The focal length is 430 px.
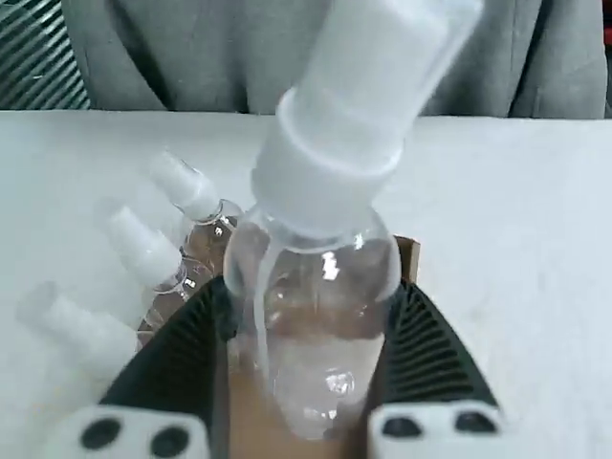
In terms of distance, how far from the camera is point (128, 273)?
0.362 metres

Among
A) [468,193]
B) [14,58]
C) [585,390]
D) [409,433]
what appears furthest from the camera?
[14,58]

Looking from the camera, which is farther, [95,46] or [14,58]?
[14,58]

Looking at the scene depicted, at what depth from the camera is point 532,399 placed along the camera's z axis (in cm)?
26.1

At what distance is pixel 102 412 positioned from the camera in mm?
77

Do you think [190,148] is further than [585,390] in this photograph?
Yes

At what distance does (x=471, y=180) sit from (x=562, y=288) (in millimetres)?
124

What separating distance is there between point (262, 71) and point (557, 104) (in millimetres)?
276

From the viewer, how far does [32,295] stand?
359 millimetres

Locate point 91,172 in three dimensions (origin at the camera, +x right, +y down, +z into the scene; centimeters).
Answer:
(-23.8, -6.1, 46.0)

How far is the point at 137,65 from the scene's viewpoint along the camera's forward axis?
0.438 meters

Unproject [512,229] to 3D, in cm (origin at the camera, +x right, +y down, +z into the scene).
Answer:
(15.8, 0.0, 34.7)

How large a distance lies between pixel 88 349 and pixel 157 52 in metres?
0.284

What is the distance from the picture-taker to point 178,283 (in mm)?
217

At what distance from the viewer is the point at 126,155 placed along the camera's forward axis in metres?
0.473

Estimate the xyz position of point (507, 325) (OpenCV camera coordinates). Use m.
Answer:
(0.130, 0.065, 0.294)

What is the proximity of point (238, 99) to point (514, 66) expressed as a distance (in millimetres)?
259

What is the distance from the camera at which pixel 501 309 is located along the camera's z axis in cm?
30.2

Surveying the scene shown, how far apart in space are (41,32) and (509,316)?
920mm

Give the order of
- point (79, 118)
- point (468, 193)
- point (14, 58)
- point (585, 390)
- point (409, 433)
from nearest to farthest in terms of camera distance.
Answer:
1. point (409, 433)
2. point (585, 390)
3. point (468, 193)
4. point (79, 118)
5. point (14, 58)

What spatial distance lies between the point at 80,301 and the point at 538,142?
0.427 metres

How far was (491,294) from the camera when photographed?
1.020ft

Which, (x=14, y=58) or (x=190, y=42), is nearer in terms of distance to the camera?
(x=190, y=42)
